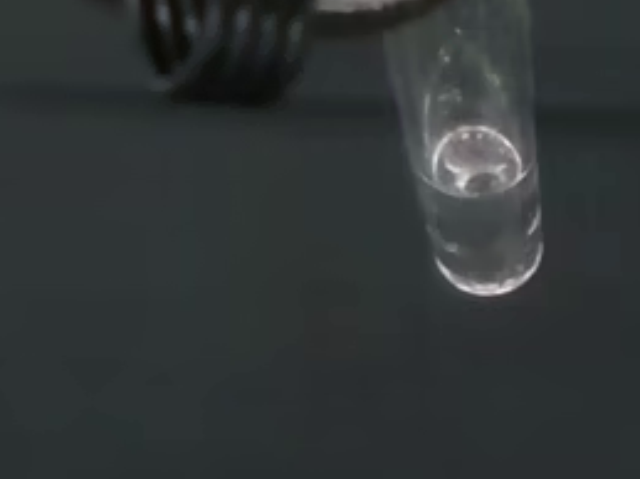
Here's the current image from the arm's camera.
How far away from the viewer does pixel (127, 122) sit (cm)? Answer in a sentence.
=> Judging by eye, pixel (127, 122) is 51.0 centimetres from the camera.
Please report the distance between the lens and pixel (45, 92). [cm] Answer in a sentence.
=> From the lens, pixel (45, 92) is about 51.8 centimetres away.
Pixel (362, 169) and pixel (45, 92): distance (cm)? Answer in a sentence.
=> Measured point to point, pixel (362, 169) and pixel (45, 92) are 11.4 centimetres apart.
